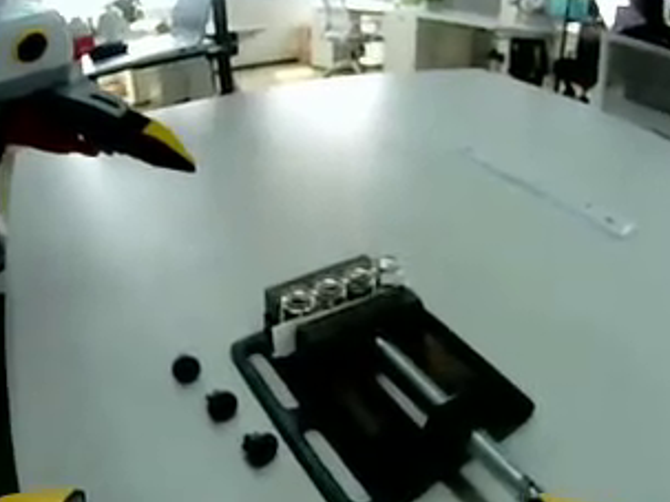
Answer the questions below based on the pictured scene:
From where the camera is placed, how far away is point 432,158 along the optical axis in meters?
0.618

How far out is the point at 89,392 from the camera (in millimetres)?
268

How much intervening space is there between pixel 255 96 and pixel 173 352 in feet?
2.271

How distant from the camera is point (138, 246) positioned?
1.374 ft

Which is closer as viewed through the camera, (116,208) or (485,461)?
(485,461)

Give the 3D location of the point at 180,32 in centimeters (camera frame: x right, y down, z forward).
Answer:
(-36.6, -54.2, 101.8)

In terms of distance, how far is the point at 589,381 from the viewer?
28.6cm

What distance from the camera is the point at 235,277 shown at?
0.380 m

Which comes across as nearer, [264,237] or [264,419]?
[264,419]

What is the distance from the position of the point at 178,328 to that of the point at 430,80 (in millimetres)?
923

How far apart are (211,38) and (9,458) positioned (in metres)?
0.955

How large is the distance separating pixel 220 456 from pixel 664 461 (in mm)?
278

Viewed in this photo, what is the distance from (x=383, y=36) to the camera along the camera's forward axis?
3.850 metres

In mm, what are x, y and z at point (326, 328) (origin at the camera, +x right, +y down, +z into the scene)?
(-5, 44, 264)

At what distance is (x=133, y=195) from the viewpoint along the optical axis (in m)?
0.513

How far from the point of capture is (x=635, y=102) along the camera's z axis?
1.723 metres

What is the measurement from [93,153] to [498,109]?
0.759 m

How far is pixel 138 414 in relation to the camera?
25.7cm

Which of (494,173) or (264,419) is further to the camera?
(494,173)

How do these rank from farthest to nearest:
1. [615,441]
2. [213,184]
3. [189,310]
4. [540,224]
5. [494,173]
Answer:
[494,173], [213,184], [540,224], [189,310], [615,441]

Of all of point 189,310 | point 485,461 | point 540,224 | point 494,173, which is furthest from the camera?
point 494,173

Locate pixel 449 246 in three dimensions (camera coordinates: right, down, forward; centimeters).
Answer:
(10.7, -0.5, 42.8)

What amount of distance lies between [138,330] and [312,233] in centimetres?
18.8
